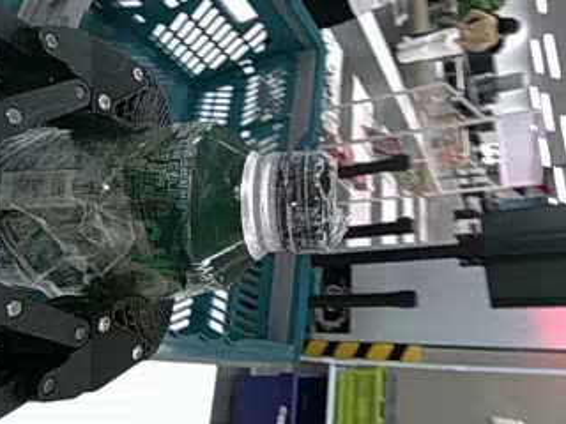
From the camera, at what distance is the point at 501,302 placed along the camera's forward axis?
1.231m

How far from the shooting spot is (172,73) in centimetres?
63.1

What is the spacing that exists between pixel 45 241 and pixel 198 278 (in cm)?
6.0

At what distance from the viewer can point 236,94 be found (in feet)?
1.964

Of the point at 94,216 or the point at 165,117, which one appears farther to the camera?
the point at 165,117

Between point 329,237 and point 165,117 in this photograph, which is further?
point 165,117

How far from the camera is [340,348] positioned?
207.2 cm

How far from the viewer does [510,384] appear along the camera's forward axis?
1634 mm

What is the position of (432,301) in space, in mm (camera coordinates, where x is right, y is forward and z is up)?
(798, 1989, -477)

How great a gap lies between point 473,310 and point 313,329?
34.97 inches

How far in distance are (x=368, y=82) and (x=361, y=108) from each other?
48.8 cm

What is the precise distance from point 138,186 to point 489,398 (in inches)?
78.50

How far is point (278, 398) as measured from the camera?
1563 millimetres

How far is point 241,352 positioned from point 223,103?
0.413 m

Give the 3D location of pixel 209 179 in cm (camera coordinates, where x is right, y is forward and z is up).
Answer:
(-2.6, 14.0, 1.2)

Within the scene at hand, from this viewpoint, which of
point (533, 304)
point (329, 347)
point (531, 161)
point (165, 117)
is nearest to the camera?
point (165, 117)

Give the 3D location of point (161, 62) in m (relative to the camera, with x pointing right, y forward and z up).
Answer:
(-0.188, 0.613, 0.234)

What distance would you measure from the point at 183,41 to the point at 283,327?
1.426 feet

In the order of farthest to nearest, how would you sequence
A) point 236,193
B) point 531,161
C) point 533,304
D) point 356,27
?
point 356,27 → point 531,161 → point 533,304 → point 236,193

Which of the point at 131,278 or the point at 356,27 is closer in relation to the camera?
the point at 131,278

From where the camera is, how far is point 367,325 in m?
2.108

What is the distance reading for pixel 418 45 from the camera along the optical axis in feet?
16.984

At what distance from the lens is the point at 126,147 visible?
15.1cm
